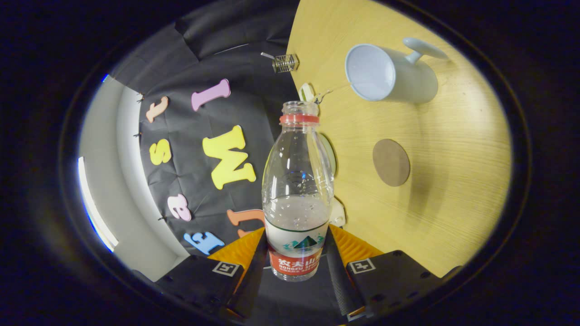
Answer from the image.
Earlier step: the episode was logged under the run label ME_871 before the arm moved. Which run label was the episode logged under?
ME_871
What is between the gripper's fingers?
A clear plastic bottle
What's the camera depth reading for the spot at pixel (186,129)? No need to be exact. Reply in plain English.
The camera sees the spot at pixel (186,129) at a depth of 27 inches.
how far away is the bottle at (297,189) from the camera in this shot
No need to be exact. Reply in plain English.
Measured from the camera, the bottle at (297,189) is 4 inches away.
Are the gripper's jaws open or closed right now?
The jaws are partly open, closed in around an object between them.
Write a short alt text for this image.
Fisheye view of a gripper at a clear plastic bottle, with a pale blue mug on a wooden table and colorful letters on a black backdrop.
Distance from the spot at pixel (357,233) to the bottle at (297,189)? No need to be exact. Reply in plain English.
The spot at pixel (357,233) lies at a distance from the bottle at (297,189) of about 17 inches.
